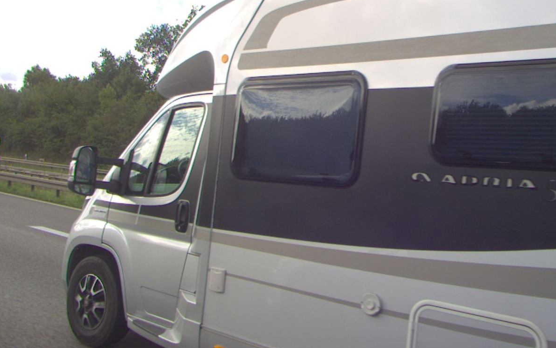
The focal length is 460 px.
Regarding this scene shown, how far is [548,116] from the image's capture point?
1833 mm

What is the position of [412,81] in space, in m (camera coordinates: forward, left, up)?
(2.29, -0.68, 0.45)

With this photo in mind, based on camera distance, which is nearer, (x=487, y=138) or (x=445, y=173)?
(x=487, y=138)

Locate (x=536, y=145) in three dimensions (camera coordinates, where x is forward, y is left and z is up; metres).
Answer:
(1.89, -1.12, 0.12)

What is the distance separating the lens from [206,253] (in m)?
3.29

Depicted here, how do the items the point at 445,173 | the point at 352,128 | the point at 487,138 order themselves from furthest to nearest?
the point at 352,128, the point at 445,173, the point at 487,138

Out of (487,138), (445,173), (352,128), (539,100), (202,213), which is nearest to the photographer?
(539,100)

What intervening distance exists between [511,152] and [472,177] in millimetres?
229

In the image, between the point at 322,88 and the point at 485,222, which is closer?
the point at 485,222

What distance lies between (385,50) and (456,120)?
0.53 metres

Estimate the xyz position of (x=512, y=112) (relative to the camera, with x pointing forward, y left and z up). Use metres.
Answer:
(1.98, -1.06, 0.27)

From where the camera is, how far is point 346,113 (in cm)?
250

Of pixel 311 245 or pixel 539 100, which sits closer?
pixel 539 100

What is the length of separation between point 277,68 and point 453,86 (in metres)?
1.18

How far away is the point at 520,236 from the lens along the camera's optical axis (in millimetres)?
1869

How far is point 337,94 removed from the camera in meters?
2.57

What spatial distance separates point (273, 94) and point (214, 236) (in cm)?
103

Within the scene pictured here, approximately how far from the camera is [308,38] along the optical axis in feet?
8.78

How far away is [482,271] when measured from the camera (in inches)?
76.3

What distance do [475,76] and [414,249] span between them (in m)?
0.82

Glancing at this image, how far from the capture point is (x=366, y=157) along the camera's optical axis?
99.8 inches

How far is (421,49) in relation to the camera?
7.37 ft

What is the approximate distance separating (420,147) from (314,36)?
898mm
